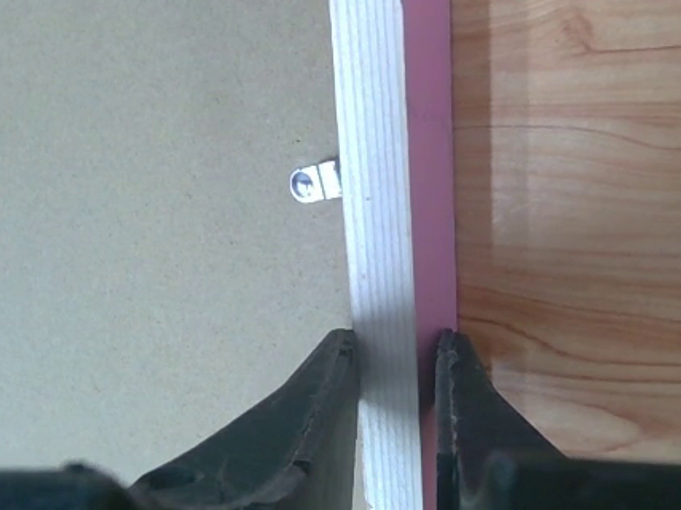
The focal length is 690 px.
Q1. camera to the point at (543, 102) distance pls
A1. approximately 129 mm

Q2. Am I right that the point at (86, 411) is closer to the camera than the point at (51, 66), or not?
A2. no

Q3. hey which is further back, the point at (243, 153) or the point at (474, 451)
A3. the point at (243, 153)

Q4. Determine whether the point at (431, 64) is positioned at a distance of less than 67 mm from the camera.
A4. no

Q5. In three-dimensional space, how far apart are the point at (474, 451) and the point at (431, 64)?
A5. approximately 81 mm

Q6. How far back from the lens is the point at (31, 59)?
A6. approximately 201 mm

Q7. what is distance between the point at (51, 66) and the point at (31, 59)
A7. approximately 8 mm

